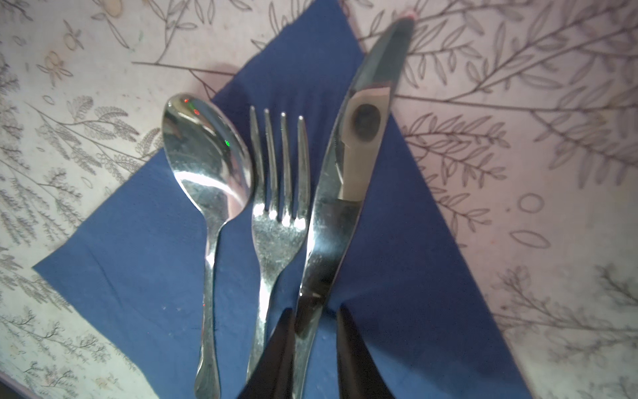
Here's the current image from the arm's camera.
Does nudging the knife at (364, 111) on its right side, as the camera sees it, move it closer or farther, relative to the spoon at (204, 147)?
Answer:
Closer
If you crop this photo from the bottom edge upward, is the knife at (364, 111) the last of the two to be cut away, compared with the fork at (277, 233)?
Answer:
Yes
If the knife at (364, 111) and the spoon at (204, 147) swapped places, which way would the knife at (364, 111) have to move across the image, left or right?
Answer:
Left
